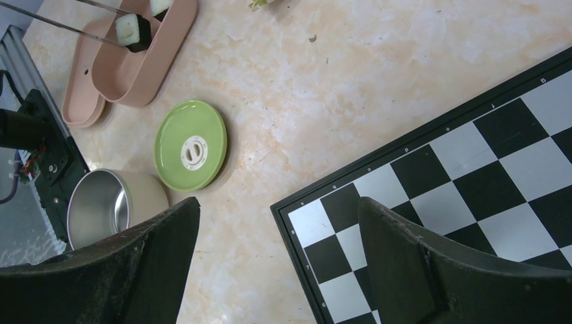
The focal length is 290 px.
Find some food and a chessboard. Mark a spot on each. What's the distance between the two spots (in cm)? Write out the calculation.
Food: pixel (131, 25), depth ≈ 39.6 cm
Chessboard: pixel (471, 175), depth ≈ 22.6 cm
Gap in the image plane ≈ 40.9 cm
Depth gap = 39.6 − 22.6 = 17.0 cm
Distance = √(gap in the image plane² + depth gap²) = √(40.9² + 17.0²) = 44.3 cm
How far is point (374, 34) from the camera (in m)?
0.292
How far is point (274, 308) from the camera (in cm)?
30.6
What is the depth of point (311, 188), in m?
0.283
